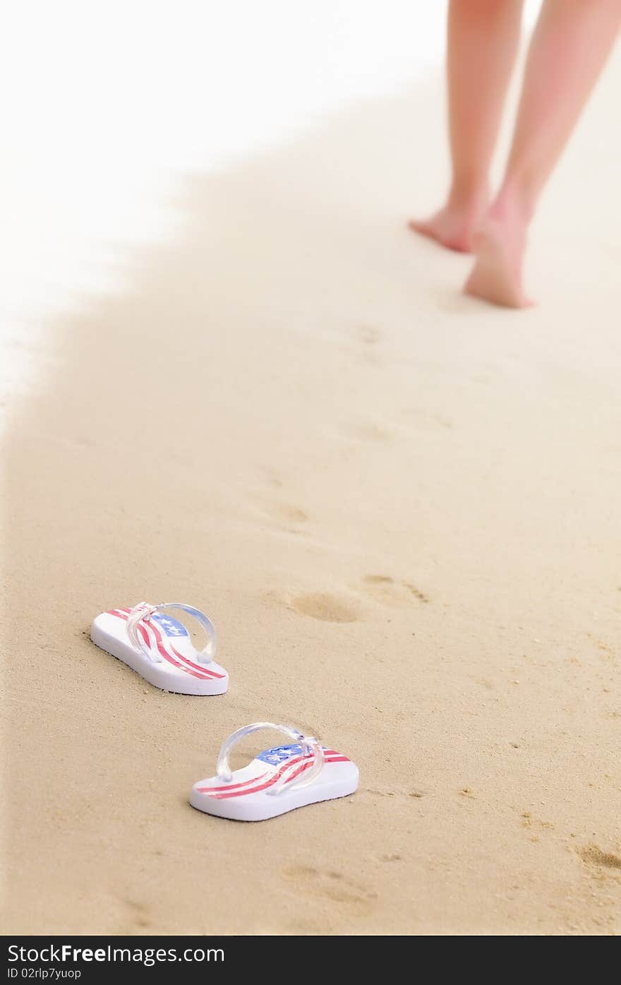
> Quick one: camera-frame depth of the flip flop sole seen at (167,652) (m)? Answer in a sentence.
In camera coordinates, the flip flop sole seen at (167,652) has a depth of 2.523 m.
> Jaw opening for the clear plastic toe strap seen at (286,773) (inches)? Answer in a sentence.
The true width of the clear plastic toe strap seen at (286,773) is 3.5 in.
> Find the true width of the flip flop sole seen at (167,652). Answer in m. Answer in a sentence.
To grasp the flip flop sole seen at (167,652), the gripper must open about 0.095 m.
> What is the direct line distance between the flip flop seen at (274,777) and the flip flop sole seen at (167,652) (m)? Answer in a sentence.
Taking depth into account, the flip flop seen at (274,777) and the flip flop sole seen at (167,652) are 0.298 m apart.
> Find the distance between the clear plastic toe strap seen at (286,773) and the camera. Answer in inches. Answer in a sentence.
The range from the camera to the clear plastic toe strap seen at (286,773) is 91.2 in.
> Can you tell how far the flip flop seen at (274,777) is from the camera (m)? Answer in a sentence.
Seen from the camera, the flip flop seen at (274,777) lies at a depth of 2.311 m.
